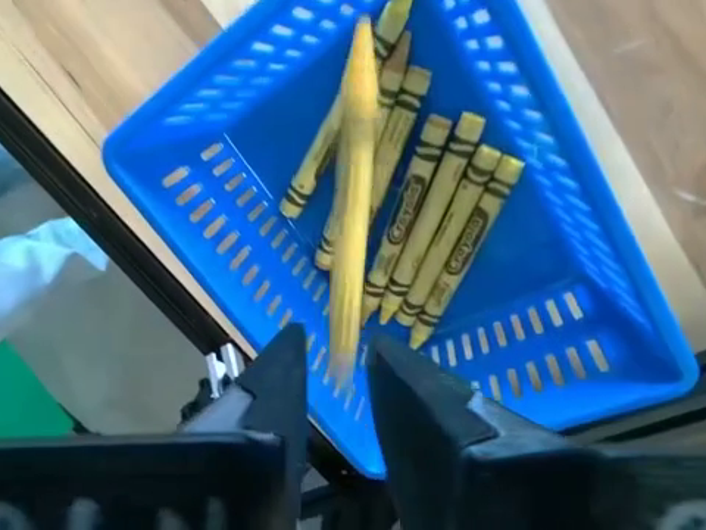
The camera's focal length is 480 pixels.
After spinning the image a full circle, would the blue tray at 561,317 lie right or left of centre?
right
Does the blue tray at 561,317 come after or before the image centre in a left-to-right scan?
after
